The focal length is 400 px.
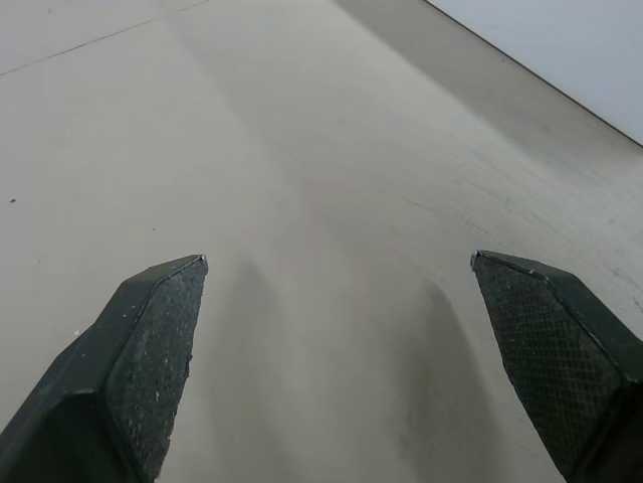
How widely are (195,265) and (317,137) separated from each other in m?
0.074

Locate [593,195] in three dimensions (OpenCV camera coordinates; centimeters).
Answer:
(9.0, -1.5, 12.9)

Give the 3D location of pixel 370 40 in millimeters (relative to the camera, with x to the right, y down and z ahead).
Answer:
(23, -92, 180)

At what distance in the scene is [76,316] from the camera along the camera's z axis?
0.369ft

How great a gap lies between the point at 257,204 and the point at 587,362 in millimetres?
102

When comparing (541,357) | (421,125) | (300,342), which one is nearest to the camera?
(541,357)

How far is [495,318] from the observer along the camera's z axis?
9.5cm

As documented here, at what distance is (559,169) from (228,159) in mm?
117

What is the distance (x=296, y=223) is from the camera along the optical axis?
0.426 feet

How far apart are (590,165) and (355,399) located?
114 millimetres

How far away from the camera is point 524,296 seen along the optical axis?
0.257 ft

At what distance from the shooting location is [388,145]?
146 mm

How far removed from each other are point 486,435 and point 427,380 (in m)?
0.018

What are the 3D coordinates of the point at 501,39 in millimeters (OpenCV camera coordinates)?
(78, -87, 170)

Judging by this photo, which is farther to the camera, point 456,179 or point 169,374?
point 456,179

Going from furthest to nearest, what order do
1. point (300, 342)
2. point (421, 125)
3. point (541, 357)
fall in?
point (421, 125) → point (300, 342) → point (541, 357)

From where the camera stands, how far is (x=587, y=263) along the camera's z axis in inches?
4.59

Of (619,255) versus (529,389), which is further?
(619,255)

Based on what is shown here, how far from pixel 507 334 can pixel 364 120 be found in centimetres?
9.8

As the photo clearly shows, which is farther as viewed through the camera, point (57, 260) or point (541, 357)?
point (57, 260)

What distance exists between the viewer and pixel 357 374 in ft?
0.336

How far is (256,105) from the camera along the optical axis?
16.1 cm

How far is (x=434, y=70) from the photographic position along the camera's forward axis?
16.7 cm
